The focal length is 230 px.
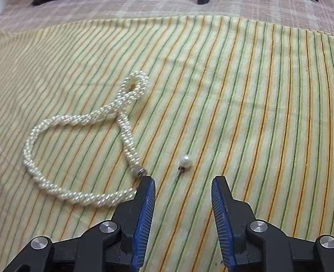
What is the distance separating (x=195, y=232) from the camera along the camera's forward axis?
0.135m

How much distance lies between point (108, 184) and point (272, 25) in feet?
0.713

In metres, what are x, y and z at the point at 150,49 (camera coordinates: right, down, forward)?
(-0.018, -0.085, 0.219)

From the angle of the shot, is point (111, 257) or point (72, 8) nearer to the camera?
point (111, 257)

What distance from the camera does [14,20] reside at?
349mm

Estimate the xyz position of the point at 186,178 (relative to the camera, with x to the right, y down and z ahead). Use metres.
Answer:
(0.013, 0.028, 0.153)

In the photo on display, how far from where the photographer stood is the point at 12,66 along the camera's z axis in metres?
0.261

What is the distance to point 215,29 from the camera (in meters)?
0.216

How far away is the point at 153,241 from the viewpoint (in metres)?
0.137

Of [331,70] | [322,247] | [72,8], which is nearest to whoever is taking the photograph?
[322,247]

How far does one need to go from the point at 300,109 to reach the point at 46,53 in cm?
28.7

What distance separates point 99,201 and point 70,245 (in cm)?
8.4

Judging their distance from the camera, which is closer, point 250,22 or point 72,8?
point 250,22

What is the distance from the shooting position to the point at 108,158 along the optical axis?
170 mm

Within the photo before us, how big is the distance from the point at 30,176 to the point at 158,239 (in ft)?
0.401

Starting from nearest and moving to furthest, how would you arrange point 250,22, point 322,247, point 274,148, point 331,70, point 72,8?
point 322,247 → point 274,148 → point 331,70 → point 250,22 → point 72,8

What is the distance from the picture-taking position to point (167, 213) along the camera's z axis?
5.67 inches

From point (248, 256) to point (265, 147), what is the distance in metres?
0.100

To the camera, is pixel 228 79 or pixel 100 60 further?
pixel 100 60

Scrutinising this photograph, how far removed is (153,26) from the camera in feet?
0.786

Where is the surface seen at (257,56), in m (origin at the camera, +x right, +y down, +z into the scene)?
(0.082, -0.072, 0.191)

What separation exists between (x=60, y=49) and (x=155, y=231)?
0.773 feet

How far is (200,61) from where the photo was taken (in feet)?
0.653
